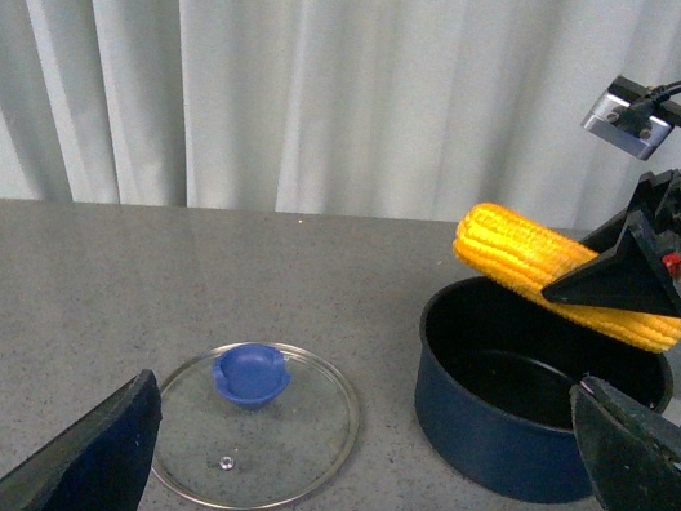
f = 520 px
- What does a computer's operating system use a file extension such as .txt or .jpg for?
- It helps indicate the file's type and which program should open it.
- Determine the distance from the corn at x=530, y=253 to pixel x=477, y=180.
- The distance is about 395 millimeters.
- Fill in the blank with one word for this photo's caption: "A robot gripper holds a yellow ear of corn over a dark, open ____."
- pot
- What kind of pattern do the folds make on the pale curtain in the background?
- Vertical pleats
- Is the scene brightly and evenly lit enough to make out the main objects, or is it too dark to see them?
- It is lit well enough to make out the main objects clearly.
- Camera-to-pixel x=154, y=355 range?
- Maybe 460 millimeters.
